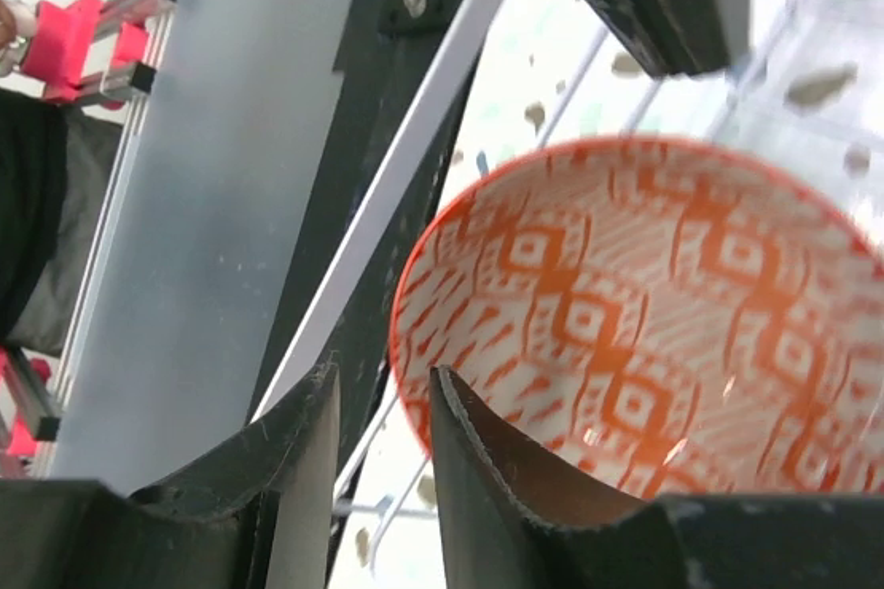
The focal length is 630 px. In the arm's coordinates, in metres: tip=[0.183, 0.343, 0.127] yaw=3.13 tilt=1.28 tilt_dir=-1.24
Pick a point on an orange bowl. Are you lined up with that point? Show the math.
Orange bowl: at (658, 303)
Where the gripper would land, going straight down: (565, 401)
Error right in the image ≈ 0.033 m
Error up in the image ≈ 0.026 m
Image right, in the arm's axes = (cos(yaw), sin(yaw)) = (cos(3.13), sin(3.13)) = (-1.000, 0.012)
Image up, in the arm's axes = (-sin(yaw), cos(yaw)) = (-0.012, -1.000)
Move = error right × image right + error up × image up = 0.033 × (-1.000, 0.012) + 0.026 × (-0.012, -1.000) = (-0.033, -0.026) m
Target = tip + move = (0.183, 0.343) + (-0.033, -0.026) = (0.150, 0.317) m
Length of the move = √((-0.033)² + (-0.026)²) = 0.042 m
Lined up (within 0.02 m)? 0.042 ≥ 0.02, so no
